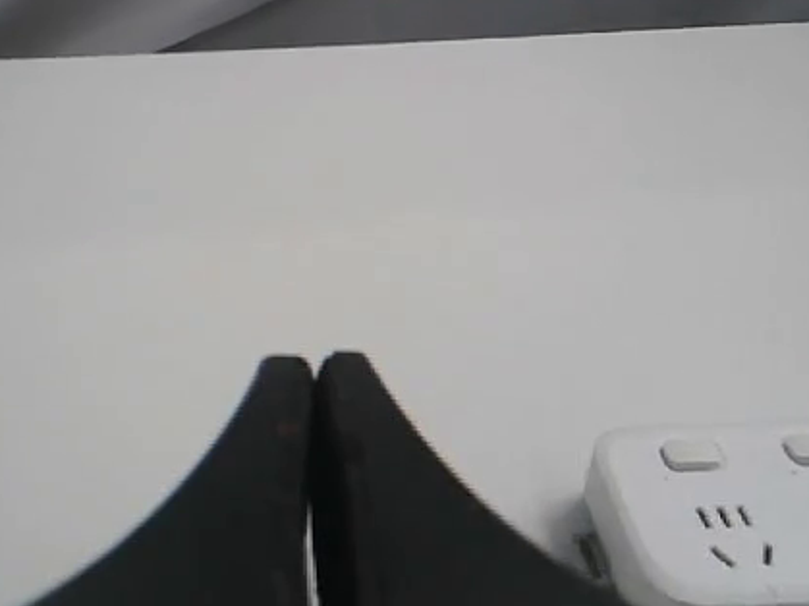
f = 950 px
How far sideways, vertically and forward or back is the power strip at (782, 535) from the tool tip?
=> right by 142 mm, down by 123 mm and forward by 137 mm
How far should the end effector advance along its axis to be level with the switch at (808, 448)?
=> 171 mm
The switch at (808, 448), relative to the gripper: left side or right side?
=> right
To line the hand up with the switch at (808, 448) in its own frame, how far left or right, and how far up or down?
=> right by 165 mm and down by 116 mm
